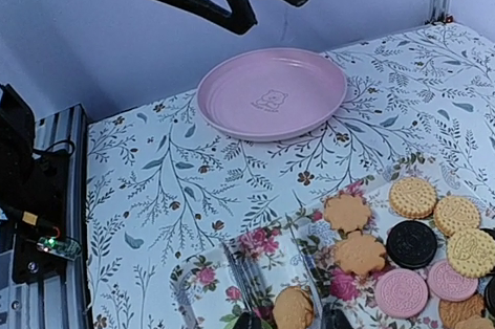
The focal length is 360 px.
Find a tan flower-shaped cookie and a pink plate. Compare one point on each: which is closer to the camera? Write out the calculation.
Tan flower-shaped cookie: pixel (360, 254), depth ≈ 28.7 cm
Pink plate: pixel (266, 95), depth ≈ 48.4 cm
Depths: 28.7 < 48.4
Closer: tan flower-shaped cookie
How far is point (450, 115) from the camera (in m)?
0.434
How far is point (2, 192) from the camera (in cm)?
28.1
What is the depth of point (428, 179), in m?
0.358
